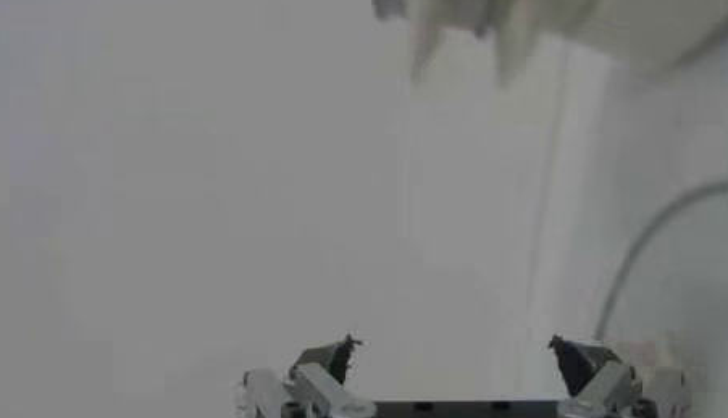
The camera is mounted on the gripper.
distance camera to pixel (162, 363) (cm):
67.6
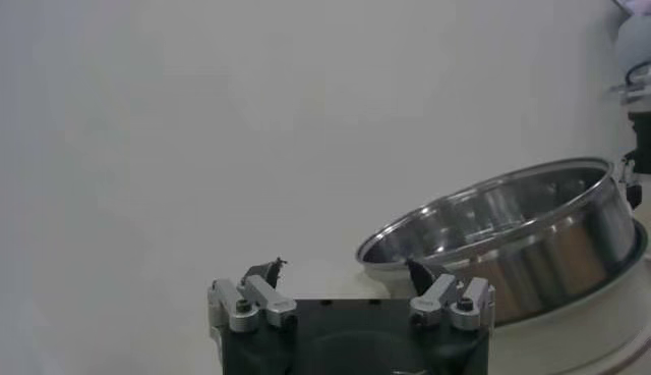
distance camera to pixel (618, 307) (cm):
29.1
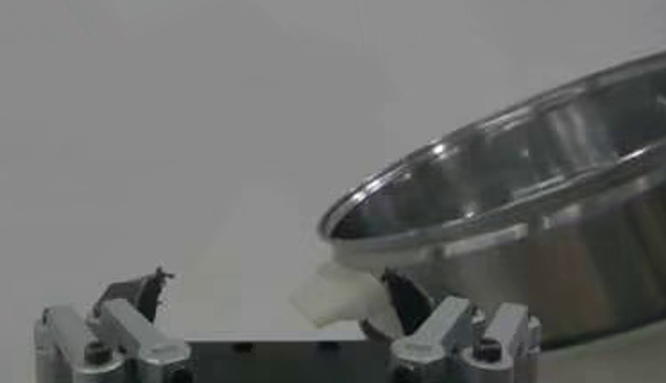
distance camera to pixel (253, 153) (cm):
70.4
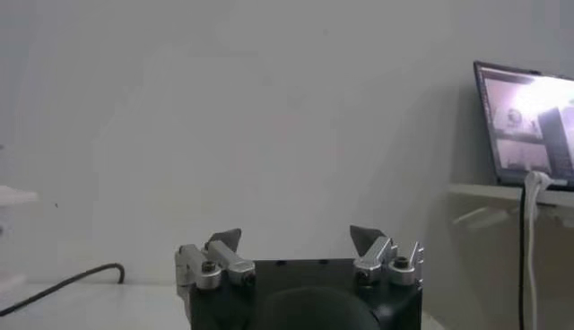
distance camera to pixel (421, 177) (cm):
63.2
